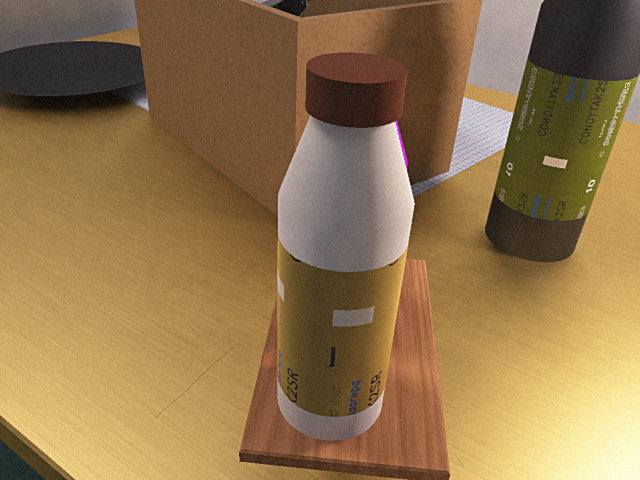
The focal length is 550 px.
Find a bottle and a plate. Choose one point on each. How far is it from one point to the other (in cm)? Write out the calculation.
Bottle: pixel (342, 246), depth ≈ 17.3 cm
Plate: pixel (70, 69), depth ≈ 78.8 cm
Gap in the image plane ≈ 43.6 cm
Depth gap = 78.8 − 17.3 = 61.5 cm
Distance = √(gap in the image plane² + depth gap²) = √(43.6² + 61.5²) = 75.4 cm
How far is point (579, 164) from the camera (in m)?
0.404
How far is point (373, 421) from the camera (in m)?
0.233
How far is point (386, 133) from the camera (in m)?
0.167
